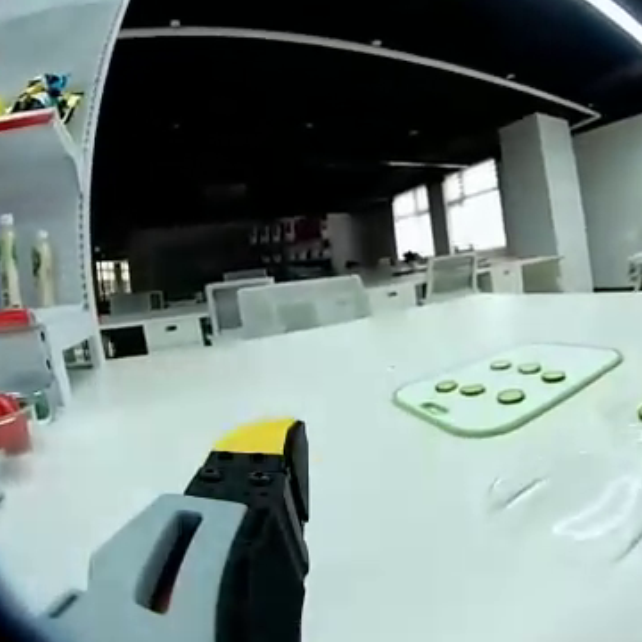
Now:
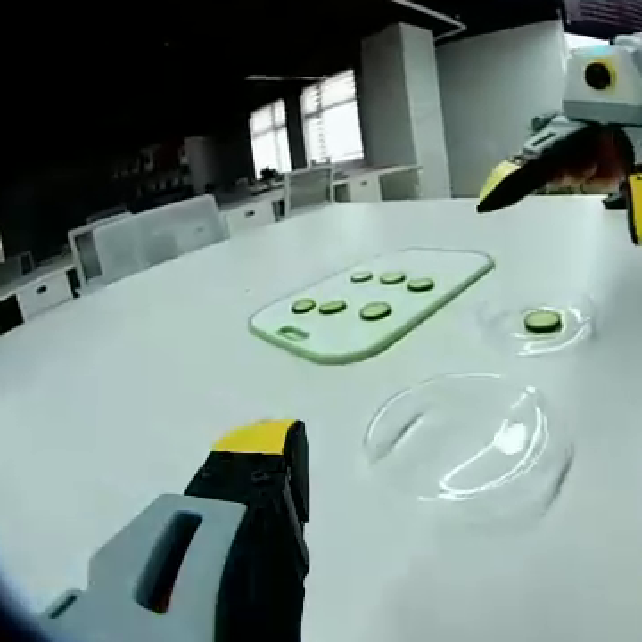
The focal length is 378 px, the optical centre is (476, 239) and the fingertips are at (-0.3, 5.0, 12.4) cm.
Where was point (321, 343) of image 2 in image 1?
[460, 419]
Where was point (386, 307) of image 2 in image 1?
[520, 394]
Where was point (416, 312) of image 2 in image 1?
[547, 400]
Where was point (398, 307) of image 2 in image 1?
[532, 394]
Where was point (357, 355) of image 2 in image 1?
[491, 432]
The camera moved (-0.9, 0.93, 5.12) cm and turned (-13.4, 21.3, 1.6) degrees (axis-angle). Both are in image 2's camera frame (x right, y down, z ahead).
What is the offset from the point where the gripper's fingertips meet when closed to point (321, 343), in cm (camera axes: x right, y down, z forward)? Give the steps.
Match in image 1: (460, 419)
Lens distortion: too large to triangulate
Depth by eye ≈ 30.8 cm
Right of the camera ≈ -13.8 cm
Down from the camera ≈ 9.2 cm
Offset = (right, down, depth) − fingertips = (-13.8, 9.2, 30.8) − (-0.3, 5.0, 12.4) = (-13.5, 4.2, 18.4) cm
Would closing now pinch that exact spot? no
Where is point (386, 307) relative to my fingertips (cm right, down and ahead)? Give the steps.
Match in image 1: (520, 394)
Lens distortion: small
With the camera's turn undone = (520, 394) rotated by (13.4, -21.3, -1.6) degrees = (381, 300)
Parallax in y = 300 − 307 = -7 px, too small to triangulate
Depth by eye ≈ 36.3 cm
Right of the camera ≈ -9.0 cm
Down from the camera ≈ 6.7 cm
Offset = (right, down, depth) − fingertips = (-9.0, 6.7, 36.3) − (-0.3, 5.0, 12.4) = (-8.7, 1.7, 23.9) cm
Would closing now pinch that exact spot? no
